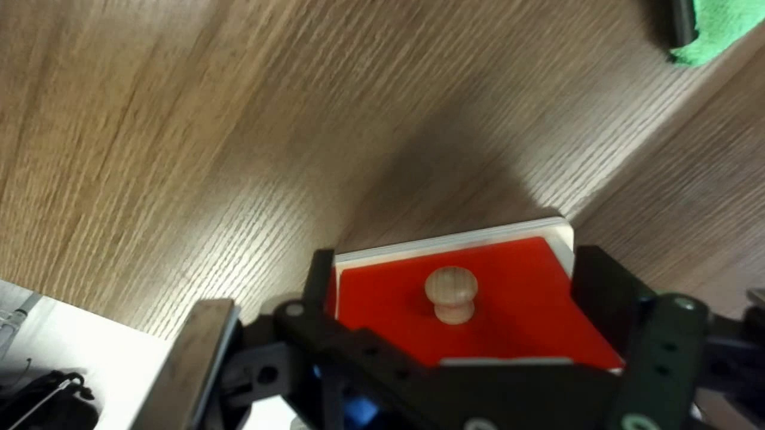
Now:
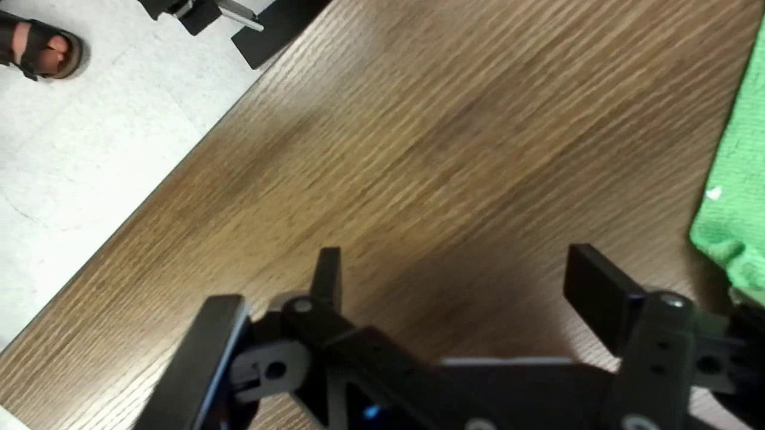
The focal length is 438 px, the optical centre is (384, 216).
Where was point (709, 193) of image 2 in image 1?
out of view
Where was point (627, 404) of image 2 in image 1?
on the gripper
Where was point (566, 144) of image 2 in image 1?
out of view
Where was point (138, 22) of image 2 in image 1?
out of view
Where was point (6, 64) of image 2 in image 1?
out of view
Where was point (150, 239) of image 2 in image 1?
[22, 47]
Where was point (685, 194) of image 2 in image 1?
out of view
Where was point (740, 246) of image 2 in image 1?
out of view
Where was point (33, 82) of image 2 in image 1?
out of view
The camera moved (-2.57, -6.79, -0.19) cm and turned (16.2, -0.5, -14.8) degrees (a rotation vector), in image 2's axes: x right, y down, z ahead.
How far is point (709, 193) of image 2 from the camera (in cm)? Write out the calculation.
Match in image 1: out of view, so can't triangulate
Estimated depth: about 18.3 cm
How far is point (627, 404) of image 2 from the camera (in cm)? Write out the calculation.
Match in image 1: it moves with the camera, so can't triangulate
Estimated depth: about 7.5 cm
